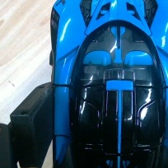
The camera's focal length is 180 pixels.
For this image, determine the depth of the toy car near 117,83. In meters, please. 0.072 m.
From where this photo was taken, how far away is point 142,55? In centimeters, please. 7.5 cm.
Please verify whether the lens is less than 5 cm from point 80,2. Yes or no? No.
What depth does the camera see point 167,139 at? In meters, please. 0.075 m.
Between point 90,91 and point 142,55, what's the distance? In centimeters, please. 2.7 cm.
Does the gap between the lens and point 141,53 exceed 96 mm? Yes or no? No.
